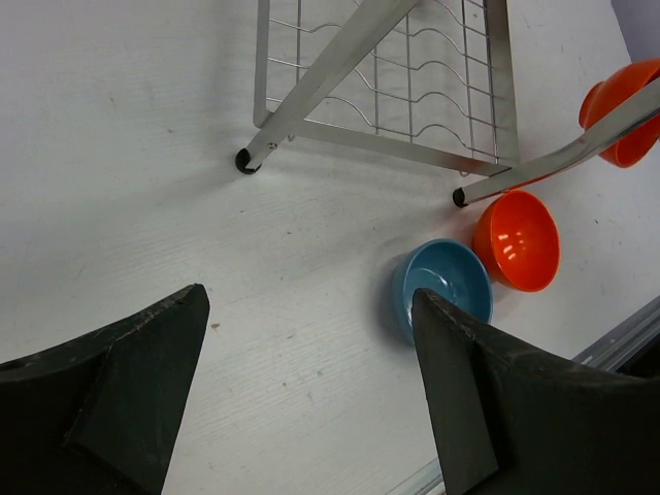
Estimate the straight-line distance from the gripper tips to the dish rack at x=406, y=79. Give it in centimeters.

40.0 centimeters

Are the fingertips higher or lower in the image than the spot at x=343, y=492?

higher

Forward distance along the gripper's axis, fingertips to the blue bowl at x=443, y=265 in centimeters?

18.2 centimeters

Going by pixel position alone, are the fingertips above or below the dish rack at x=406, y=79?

below

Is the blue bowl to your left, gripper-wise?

no

